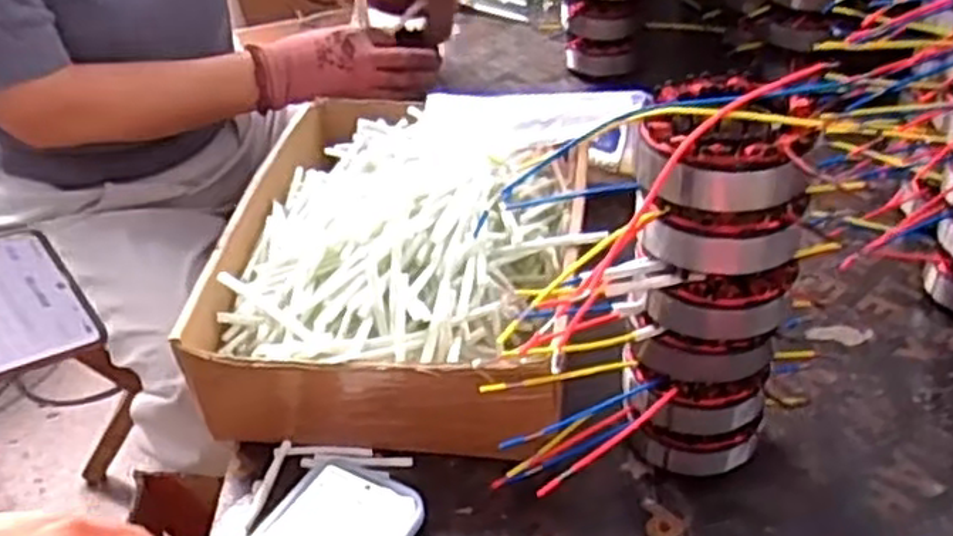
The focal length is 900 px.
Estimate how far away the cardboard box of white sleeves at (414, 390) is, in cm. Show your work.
Edge pixels: (300, 112), (557, 421)
True size ≈ 29.4 cm
Size in pixels = √((557 − 300)² + (421 − 112)²) = 402 px
Distance from the camera = focal length × true size ÷ size in pixels = 900 × 29.4 ÷ 402 = 65.8 cm
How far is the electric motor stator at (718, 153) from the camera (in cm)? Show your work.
Edge pixels: (635, 144), (815, 144)
True size ≈ 8.8 cm
Size in pixels = 815 − 635 = 180 px
Distance from the camera = focal length × true size ÷ size in pixels = 900 × 8.8 ÷ 180 = 44.0 cm
